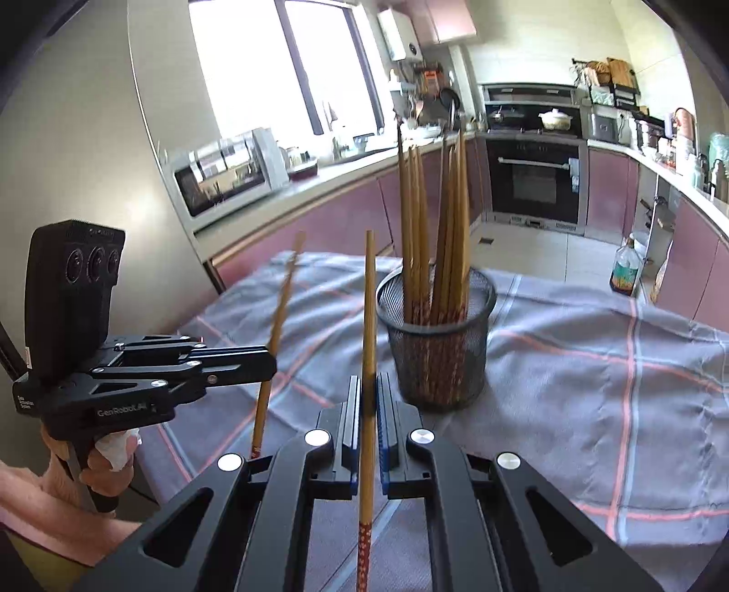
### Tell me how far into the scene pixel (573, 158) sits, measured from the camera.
About 135.1 centimetres.

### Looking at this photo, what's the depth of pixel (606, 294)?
About 24.5 centimetres.

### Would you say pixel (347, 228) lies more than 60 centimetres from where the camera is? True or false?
True.

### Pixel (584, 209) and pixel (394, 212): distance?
About 161.7 centimetres.

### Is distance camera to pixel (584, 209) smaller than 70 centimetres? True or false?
False.

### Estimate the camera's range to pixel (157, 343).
About 15.4 centimetres.

